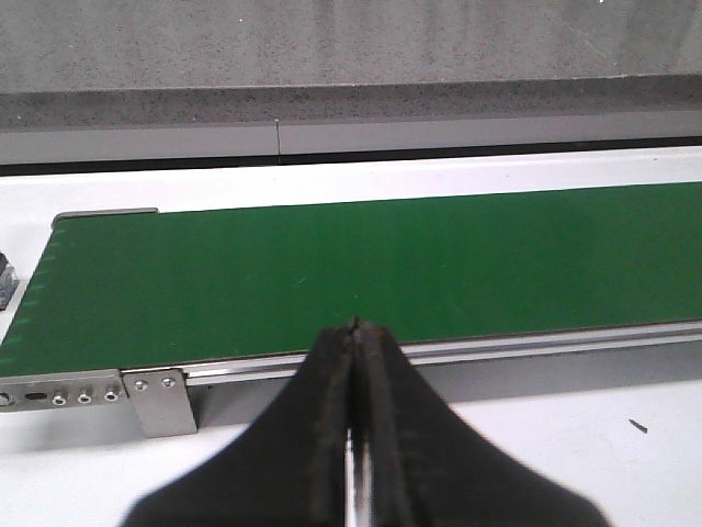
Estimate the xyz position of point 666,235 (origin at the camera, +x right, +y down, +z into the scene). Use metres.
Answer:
(0.244, -0.003, 0.421)

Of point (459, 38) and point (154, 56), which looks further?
point (459, 38)

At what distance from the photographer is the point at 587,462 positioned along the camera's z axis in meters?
0.352

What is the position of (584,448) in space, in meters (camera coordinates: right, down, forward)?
(0.154, 0.138, 0.359)

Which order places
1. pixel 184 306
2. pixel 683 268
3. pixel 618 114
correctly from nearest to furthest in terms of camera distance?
pixel 184 306 < pixel 683 268 < pixel 618 114

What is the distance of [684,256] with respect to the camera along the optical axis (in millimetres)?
403

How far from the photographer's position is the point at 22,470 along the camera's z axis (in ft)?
1.105

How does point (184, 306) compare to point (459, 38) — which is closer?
point (184, 306)

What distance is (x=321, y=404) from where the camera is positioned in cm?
8.2

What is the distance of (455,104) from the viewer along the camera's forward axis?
22.85 inches

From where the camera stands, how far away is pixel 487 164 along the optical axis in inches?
24.31

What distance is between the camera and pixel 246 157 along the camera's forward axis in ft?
1.978

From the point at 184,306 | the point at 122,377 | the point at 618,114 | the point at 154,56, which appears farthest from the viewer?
the point at 618,114

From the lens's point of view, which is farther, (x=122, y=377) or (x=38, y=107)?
(x=38, y=107)

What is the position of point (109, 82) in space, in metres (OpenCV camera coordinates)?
(-0.238, -0.153, 0.532)

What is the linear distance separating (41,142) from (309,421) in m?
0.589

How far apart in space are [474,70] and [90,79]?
39.5 centimetres

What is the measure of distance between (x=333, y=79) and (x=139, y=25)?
266 millimetres

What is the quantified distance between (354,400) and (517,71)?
1.812 feet

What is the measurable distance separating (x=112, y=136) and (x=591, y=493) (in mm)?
530

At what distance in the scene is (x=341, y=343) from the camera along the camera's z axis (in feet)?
0.342

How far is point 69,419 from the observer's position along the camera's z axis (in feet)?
1.196

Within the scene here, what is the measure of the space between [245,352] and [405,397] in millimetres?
258
